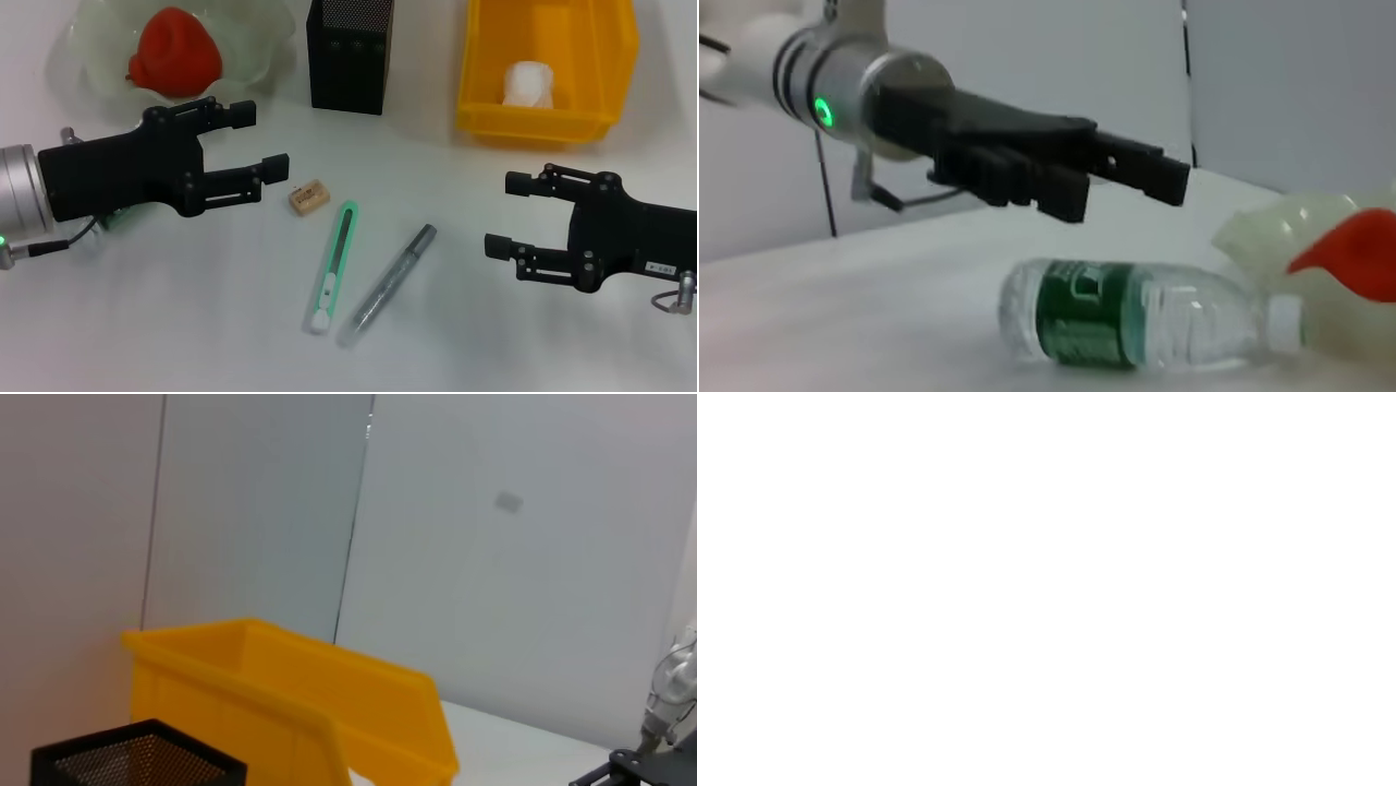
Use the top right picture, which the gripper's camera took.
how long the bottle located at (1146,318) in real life It measures roughly 6.9 inches.
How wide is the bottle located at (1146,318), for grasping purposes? The bottle located at (1146,318): about 2.4 inches.
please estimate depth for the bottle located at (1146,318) It's 18.5 inches away.
